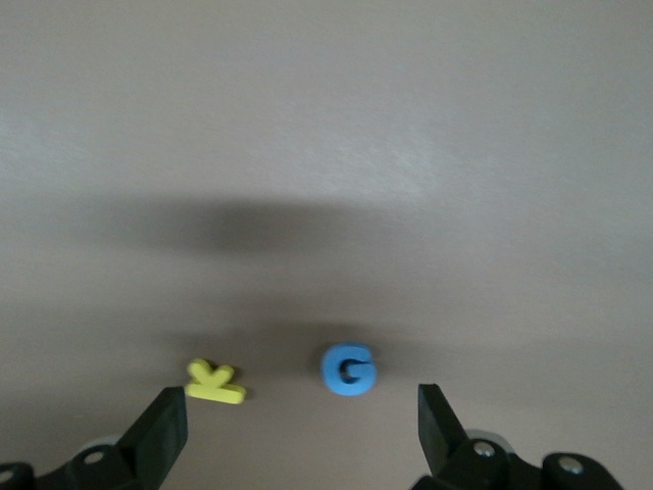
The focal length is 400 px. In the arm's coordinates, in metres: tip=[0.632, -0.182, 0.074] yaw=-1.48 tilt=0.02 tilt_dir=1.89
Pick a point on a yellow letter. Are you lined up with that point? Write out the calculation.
Yellow letter: at (213, 382)
Where the gripper would land: (311, 328)
Error right in the picture ≈ -0.060 m
Error up in the picture ≈ -0.031 m
Picture right, in the arm's axes = (cos(yaw), sin(yaw)) = (cos(-1.48), sin(-1.48)) = (0.091, -0.996)
Picture up, in the arm's axes = (-sin(yaw), cos(yaw)) = (0.996, 0.091)
Move = error right × picture right + error up × picture up = -0.060 × (0.091, -0.996) + (-0.031) × (0.996, 0.091) = (-0.036, 0.057) m
Goal = tip + move = (0.632, -0.182) + (-0.036, 0.057) = (0.596, -0.125) m
Length of the move = √((-0.036)² + 0.057²) = 0.067 m
Lined up (within 0.02 m)? 0.067 ≥ 0.02, so no
